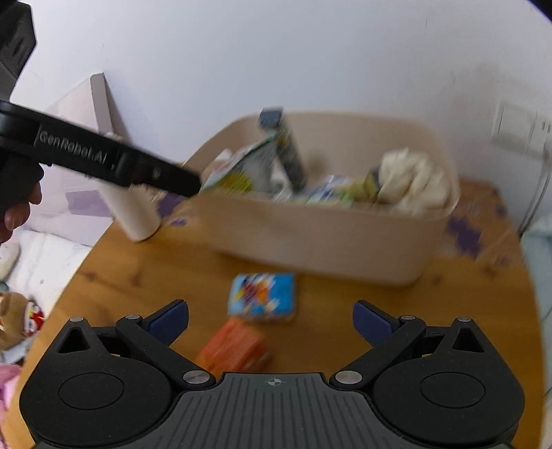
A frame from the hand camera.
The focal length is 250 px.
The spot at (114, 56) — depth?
~36.5 cm
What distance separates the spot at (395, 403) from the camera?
~4.3 cm
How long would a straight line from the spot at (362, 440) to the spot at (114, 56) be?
~67.0 cm
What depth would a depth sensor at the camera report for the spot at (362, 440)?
~3.5 cm
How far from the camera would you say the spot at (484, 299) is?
~20.9 cm
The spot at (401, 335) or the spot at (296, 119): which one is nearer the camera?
The spot at (401, 335)
